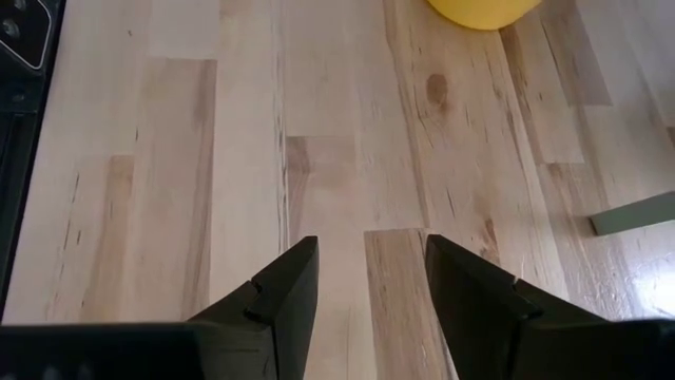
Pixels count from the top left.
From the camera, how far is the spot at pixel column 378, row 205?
21.7 cm

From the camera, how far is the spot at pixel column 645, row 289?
22.8 cm

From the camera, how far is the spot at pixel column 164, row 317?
17.8 cm

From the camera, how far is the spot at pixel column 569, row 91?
27.5 cm

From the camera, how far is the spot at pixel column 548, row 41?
28.9 cm

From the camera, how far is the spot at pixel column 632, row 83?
28.9 cm

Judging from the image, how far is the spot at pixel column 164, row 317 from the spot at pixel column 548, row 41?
34.8 cm

